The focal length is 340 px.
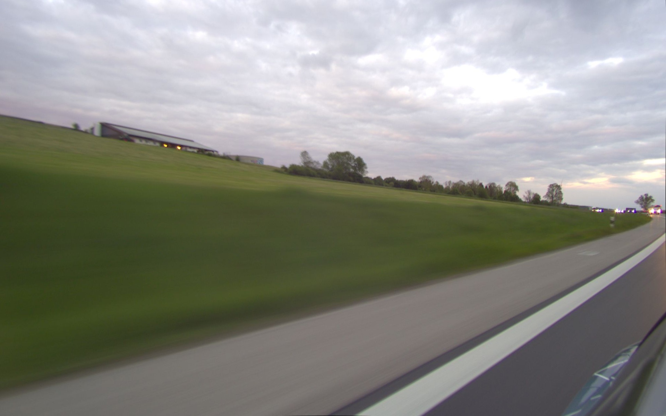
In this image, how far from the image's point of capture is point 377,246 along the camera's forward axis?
30.5 ft

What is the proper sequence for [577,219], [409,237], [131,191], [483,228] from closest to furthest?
[131,191]
[409,237]
[483,228]
[577,219]

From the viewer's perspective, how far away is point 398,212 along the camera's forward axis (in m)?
13.9

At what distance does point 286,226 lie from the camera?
992 cm

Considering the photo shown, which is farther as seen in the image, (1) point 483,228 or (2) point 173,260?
(1) point 483,228

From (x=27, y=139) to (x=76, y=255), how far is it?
288ft

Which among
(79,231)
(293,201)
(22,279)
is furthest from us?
(293,201)

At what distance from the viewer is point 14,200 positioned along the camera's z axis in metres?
6.92

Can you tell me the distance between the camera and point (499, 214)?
20.1 meters

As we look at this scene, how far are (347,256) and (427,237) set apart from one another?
377cm

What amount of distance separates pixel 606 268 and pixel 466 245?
128 inches

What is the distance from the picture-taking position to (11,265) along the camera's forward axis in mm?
5256

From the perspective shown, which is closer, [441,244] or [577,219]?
[441,244]

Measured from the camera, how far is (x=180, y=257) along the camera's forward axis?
6.57 metres

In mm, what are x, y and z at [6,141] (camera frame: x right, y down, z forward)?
(-57221, -10677, 61097)

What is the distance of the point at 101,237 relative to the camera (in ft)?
21.3

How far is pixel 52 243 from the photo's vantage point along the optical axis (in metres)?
6.29

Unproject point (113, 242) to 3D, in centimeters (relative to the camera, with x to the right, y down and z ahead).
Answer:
(-396, 68, 636)

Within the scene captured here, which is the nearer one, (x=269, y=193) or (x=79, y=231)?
(x=79, y=231)

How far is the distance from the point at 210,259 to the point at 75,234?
253cm

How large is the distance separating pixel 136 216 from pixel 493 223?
1523 cm

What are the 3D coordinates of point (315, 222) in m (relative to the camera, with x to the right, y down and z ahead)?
(-0.37, 0.52, 9.96)

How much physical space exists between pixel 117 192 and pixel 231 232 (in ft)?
9.62
